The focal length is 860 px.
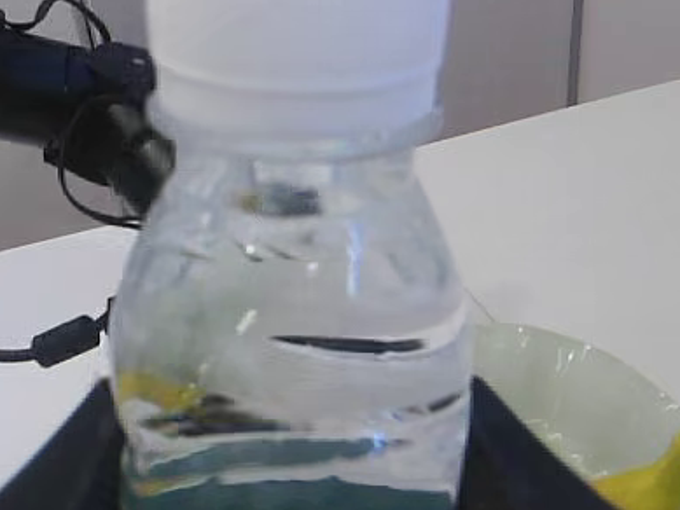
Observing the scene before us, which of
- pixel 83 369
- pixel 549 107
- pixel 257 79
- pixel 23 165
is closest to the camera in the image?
pixel 257 79

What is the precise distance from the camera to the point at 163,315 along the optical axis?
0.09 m

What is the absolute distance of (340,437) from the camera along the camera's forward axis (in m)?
0.09

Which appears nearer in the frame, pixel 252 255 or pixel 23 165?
pixel 252 255

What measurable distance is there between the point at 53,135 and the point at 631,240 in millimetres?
512

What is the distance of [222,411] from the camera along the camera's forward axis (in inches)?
3.47

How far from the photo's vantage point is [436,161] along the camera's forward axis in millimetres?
909

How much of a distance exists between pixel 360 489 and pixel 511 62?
1520 millimetres

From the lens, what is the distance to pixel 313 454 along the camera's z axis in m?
0.09

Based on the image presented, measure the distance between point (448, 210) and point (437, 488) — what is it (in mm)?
744

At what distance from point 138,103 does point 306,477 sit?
39.7 centimetres

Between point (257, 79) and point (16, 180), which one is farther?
point (16, 180)

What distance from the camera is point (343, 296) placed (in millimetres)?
89

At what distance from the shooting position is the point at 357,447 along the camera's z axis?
8.9 centimetres

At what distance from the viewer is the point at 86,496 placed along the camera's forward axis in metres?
0.09

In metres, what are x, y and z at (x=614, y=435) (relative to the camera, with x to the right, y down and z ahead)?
(0.167, 0.110, 0.542)

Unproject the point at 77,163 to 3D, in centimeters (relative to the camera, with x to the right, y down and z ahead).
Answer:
(-14.6, -5.1, 47.0)
